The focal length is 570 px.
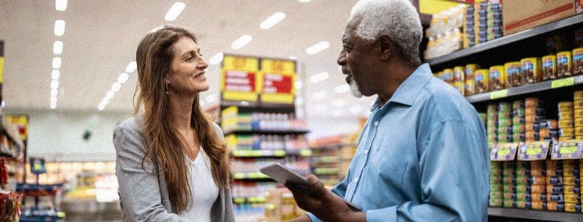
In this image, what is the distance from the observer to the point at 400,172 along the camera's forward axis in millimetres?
1487

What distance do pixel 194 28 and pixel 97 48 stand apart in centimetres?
302

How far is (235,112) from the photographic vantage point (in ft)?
27.8

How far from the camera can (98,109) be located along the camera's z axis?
25.4m

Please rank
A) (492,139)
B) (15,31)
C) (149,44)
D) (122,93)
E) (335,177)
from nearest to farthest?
(149,44)
(492,139)
(15,31)
(335,177)
(122,93)

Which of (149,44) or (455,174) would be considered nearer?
(455,174)

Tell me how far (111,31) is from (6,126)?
15.2 ft

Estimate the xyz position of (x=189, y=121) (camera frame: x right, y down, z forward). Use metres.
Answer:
(-0.39, 0.04, 2.22)

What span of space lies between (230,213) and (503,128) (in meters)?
1.79

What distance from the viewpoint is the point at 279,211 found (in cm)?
601

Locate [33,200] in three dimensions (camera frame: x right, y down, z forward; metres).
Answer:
(-3.82, 1.32, 8.50)

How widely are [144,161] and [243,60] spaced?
7.21 m

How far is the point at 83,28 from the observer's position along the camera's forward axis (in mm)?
11391

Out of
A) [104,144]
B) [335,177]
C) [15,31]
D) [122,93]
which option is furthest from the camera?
[104,144]

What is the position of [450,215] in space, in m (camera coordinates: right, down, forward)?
(0.38, 0.25, 1.38)

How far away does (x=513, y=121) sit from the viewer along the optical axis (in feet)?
10.4

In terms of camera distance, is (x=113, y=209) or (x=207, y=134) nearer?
(x=207, y=134)

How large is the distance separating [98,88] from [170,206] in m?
18.2

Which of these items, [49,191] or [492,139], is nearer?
[492,139]

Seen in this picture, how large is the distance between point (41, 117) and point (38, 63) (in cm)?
1160

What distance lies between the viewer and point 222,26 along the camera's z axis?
1144 cm

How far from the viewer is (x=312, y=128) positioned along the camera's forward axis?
30484mm

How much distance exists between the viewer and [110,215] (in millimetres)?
7672
